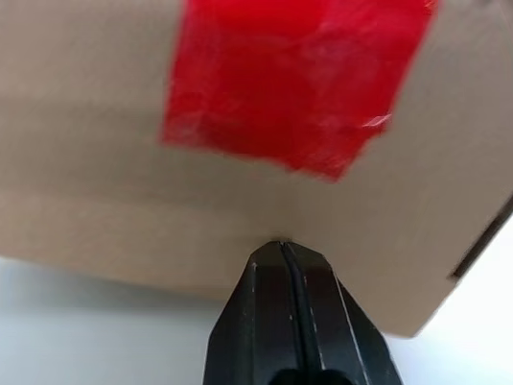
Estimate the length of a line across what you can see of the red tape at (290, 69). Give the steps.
True span: about 4.1 cm
Edge pixels: (178, 46), (396, 92)
Span in the image = sqrt((396 - 178)^2 + (92 - 46)^2) = 223 px
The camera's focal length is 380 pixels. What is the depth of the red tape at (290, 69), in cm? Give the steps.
Distance = focal length * true span / span in the image = 380 * 4.1 / 223 = 7.0 cm
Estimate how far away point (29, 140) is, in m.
0.078
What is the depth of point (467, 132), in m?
0.076
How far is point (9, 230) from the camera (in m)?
0.092
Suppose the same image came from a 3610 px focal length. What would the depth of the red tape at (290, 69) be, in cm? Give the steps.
Distance = focal length * true span / span in the image = 3610 * 4.1 / 223 = 66.4 cm
